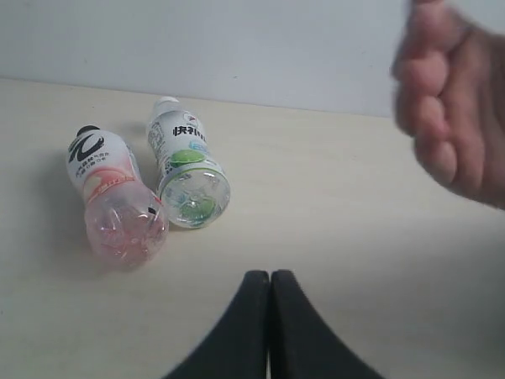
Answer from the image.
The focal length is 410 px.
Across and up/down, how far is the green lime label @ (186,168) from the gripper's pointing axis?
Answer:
The in-plane displacement from the gripper axis to the green lime label @ (186,168) amounts to 0.070 metres left and 0.040 metres down.
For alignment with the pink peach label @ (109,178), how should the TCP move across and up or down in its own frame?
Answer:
To line the gripper up with the pink peach label @ (109,178) in its own frame, it should move 0.136 metres left and 0.047 metres down.
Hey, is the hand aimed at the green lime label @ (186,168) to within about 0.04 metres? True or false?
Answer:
False.
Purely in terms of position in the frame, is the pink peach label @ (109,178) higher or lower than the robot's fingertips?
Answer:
In the frame, the pink peach label @ (109,178) appears higher than the robot's fingertips.
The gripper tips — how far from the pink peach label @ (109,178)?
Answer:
The straight-line distance between the gripper tips and the pink peach label @ (109,178) is 0.280 metres.
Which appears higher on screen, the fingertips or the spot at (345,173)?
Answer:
The spot at (345,173) is higher in the photo.
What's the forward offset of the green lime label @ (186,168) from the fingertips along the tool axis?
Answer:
Only counting the approach direction, the green lime label @ (186,168) is forward of the fingertip plane by 0.248 metres.
